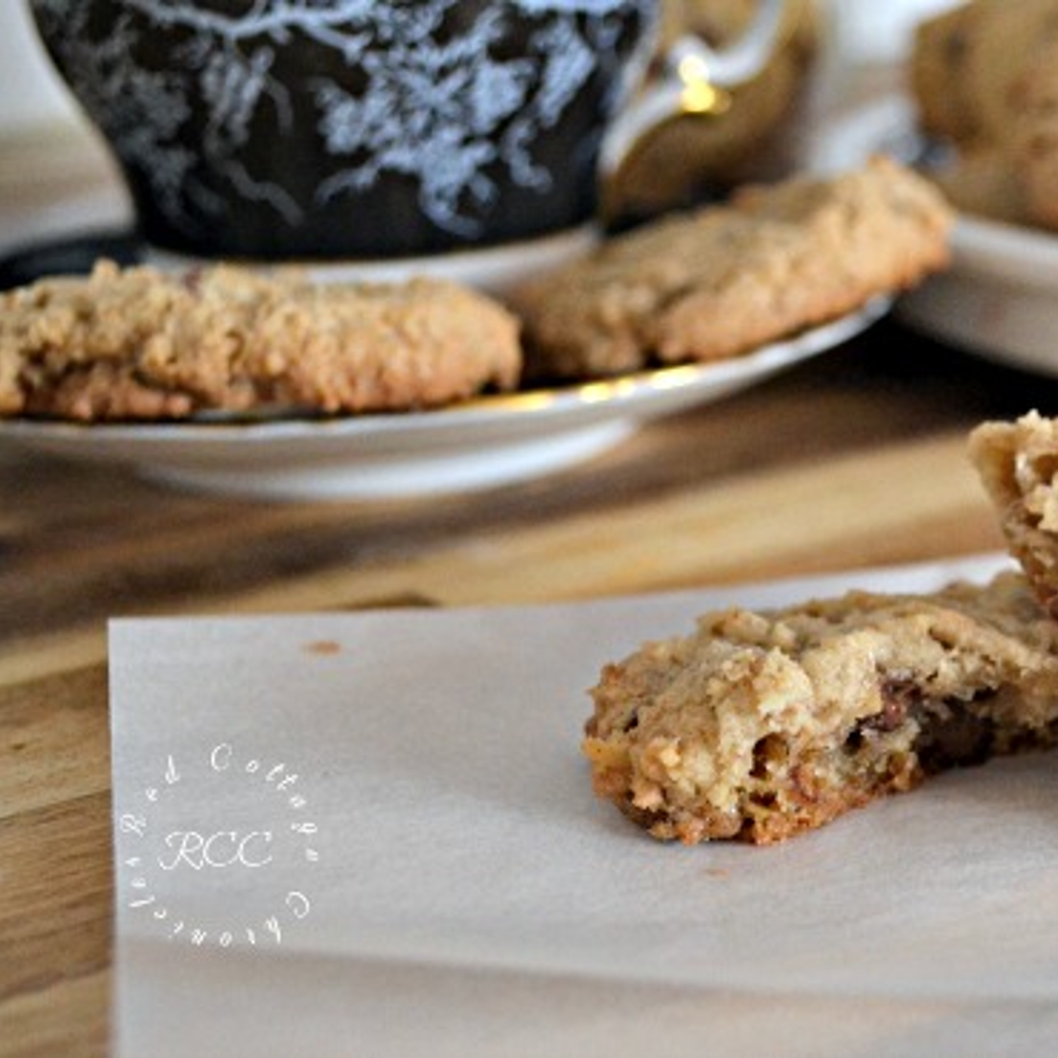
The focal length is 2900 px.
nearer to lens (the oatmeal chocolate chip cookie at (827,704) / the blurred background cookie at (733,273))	The oatmeal chocolate chip cookie.
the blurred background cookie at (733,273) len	65 millimeters.
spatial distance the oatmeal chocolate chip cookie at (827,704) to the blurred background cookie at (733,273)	107 millimeters.
